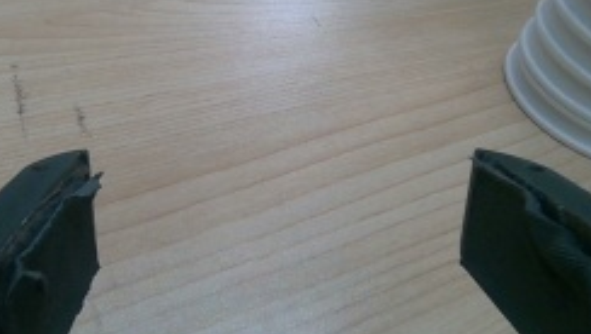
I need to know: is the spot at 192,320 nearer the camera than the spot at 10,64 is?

Yes

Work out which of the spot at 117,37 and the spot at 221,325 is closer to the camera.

spot at 221,325

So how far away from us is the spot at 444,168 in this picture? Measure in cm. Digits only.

21.1

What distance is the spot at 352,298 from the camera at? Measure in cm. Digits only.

16.8

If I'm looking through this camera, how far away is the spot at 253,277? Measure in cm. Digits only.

16.6

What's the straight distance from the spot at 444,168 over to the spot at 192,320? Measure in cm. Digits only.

11.4

